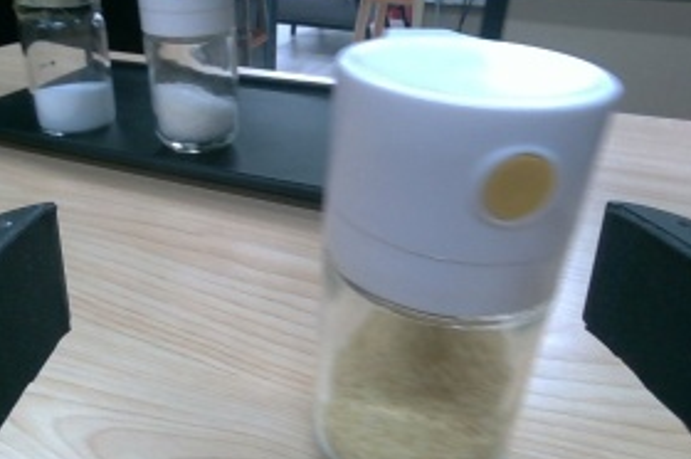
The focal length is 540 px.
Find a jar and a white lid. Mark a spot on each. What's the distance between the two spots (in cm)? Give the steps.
Jar: at (60, 20), depth ~ 35.8 cm
White lid: at (472, 117), depth ~ 9.6 cm
Difference across the image ~ 20.6 cm
Depth difference = 35.8 - 9.6 = 26.2 cm
Total distance = sqrt(difference across the image**2 + depth difference**2) = sqrt(20.6**2 + 26.2**2) = 33.3 cm
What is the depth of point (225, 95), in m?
0.35
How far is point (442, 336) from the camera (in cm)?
11.8
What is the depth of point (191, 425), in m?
0.19
